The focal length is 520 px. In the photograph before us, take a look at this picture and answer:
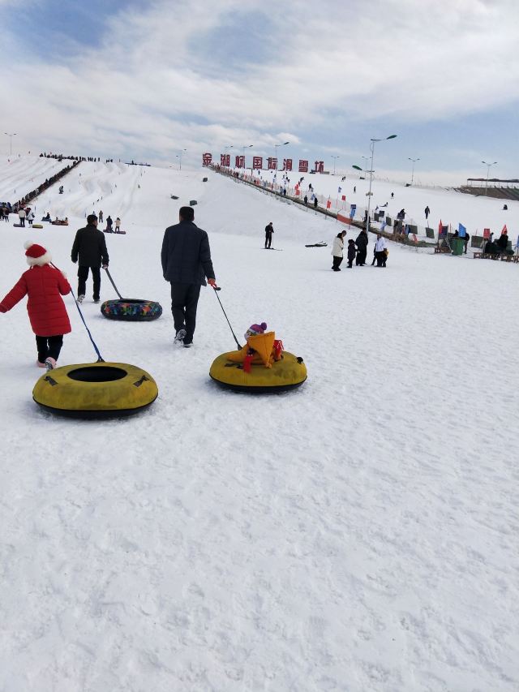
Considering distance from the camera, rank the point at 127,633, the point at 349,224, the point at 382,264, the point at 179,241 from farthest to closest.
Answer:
the point at 349,224 > the point at 382,264 > the point at 179,241 > the point at 127,633

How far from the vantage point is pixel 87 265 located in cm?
956

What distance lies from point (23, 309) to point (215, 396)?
5645 mm

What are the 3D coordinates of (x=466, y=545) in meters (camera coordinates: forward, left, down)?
(2.96, -1.18, 1.13)

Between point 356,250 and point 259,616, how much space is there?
18677 mm

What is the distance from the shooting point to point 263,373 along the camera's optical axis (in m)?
5.36

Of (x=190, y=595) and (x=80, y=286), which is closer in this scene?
(x=190, y=595)

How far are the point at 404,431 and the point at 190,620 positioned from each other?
9.13ft

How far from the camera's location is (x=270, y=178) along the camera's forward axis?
257ft

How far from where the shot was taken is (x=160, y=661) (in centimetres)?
213

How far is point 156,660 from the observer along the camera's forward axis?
213 cm

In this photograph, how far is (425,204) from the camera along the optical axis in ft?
171

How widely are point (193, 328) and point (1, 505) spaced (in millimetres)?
4084

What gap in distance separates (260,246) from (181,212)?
2502 cm

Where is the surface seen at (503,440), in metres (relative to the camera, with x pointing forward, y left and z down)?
(4.45, -2.08, 0.80)

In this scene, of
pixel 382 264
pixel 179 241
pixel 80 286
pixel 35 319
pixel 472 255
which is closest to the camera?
pixel 35 319

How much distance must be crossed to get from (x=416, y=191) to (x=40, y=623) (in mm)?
69765

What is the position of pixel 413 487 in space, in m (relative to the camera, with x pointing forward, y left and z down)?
(3.60, -1.07, 0.97)

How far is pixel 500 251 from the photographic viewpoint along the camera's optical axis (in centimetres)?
2531

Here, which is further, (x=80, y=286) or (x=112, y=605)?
(x=80, y=286)

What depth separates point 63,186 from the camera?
65.1 meters

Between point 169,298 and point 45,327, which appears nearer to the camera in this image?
point 45,327

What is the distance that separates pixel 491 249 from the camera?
1016 inches
